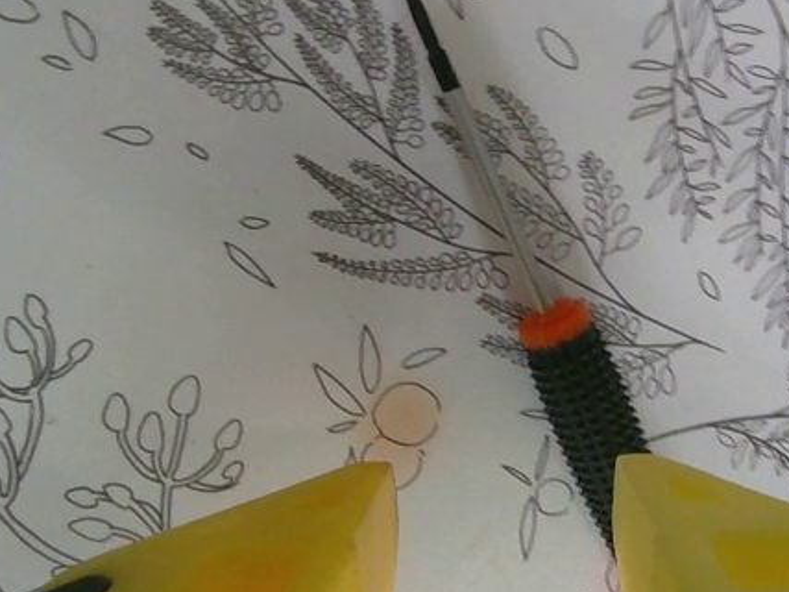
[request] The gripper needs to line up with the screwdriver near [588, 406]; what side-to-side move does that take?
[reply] right: 0.012 m
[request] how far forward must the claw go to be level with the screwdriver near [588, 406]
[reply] around 0.015 m
